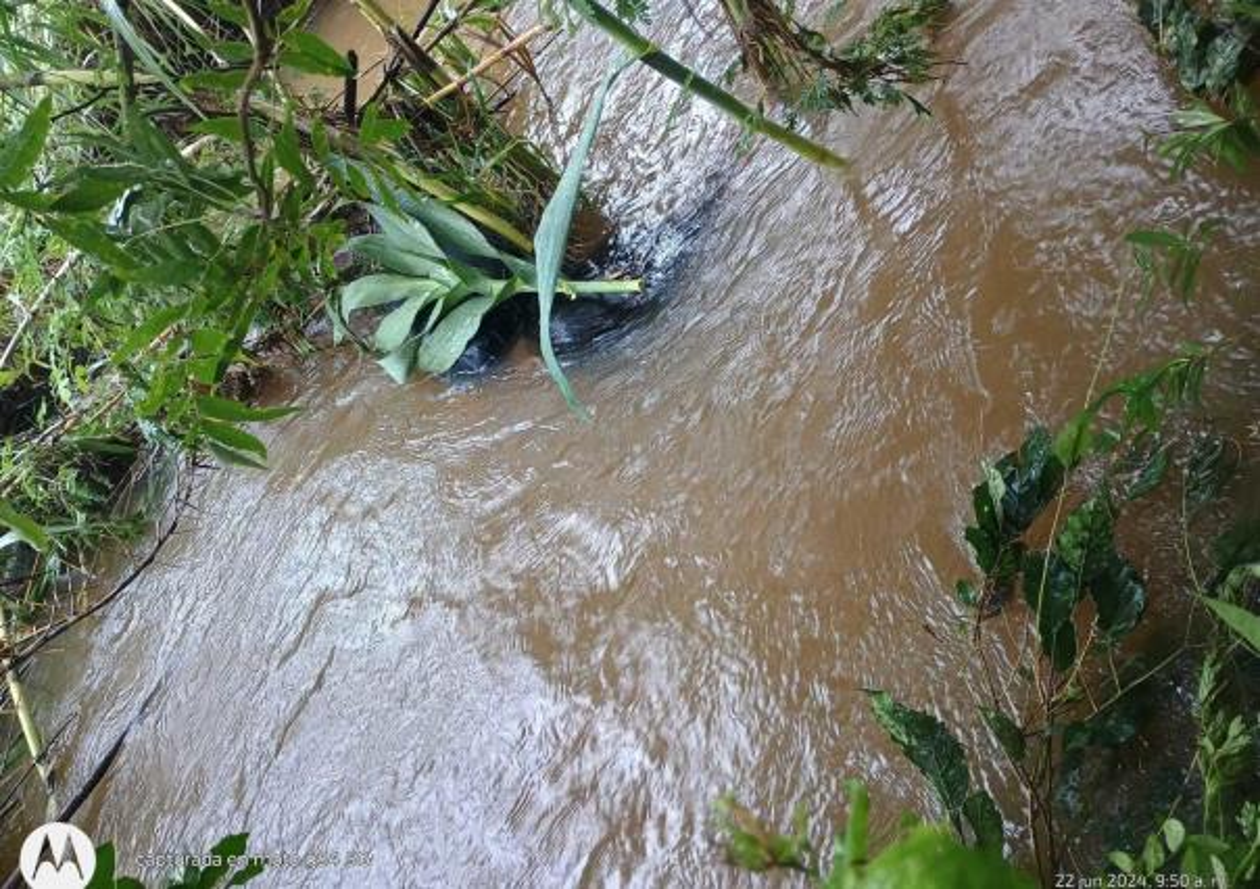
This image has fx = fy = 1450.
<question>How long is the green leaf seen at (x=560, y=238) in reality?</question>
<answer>49cm.</answer>
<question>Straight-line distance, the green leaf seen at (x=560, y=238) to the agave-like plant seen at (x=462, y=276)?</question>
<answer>57cm.</answer>
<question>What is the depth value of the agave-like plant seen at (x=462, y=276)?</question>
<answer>256cm.</answer>
